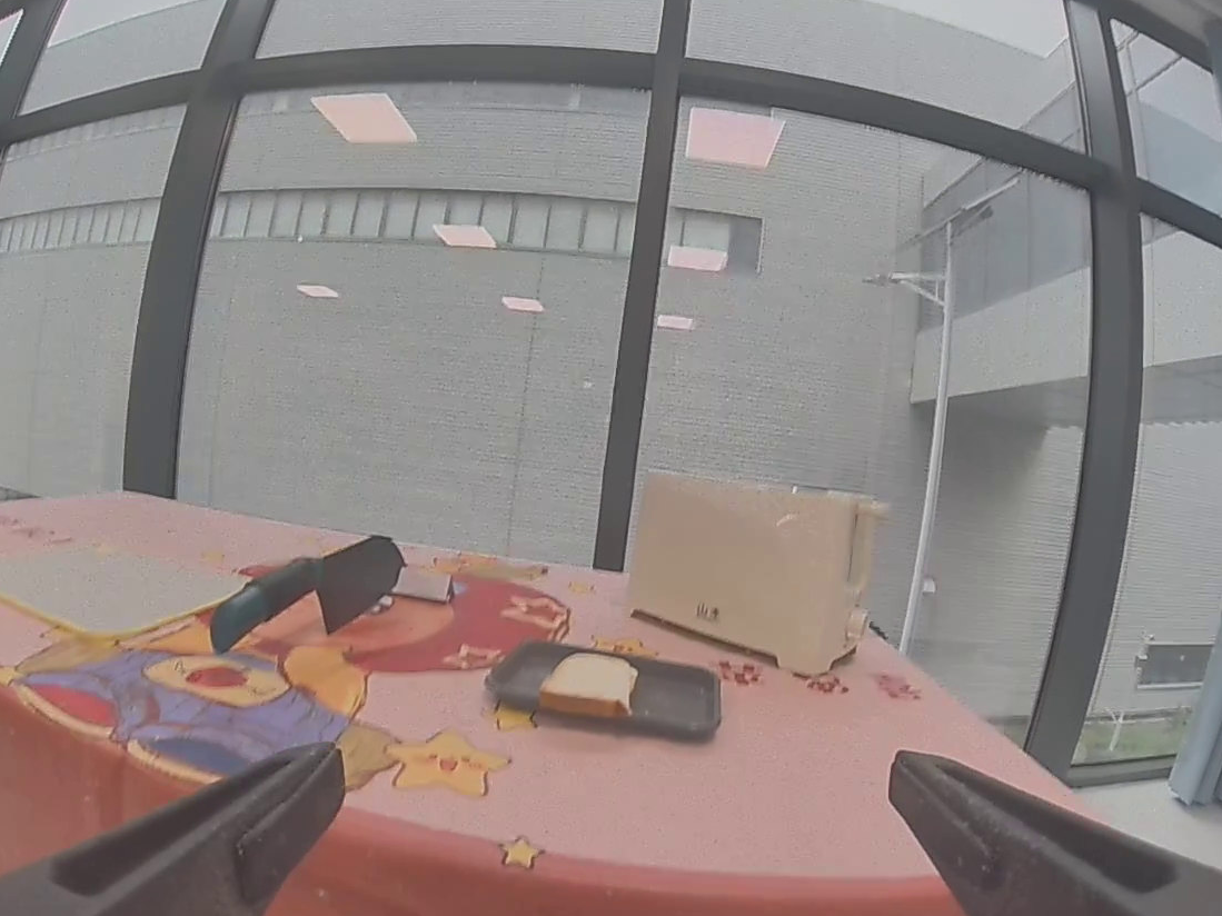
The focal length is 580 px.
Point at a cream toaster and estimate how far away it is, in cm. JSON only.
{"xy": [728, 560], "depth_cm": 54.5}
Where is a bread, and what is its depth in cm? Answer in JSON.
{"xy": [595, 685], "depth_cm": 36.6}
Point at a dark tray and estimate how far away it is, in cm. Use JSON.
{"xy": [676, 697], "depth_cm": 41.4}
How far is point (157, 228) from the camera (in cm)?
143.4
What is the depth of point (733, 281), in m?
1.516
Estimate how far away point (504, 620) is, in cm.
55.0
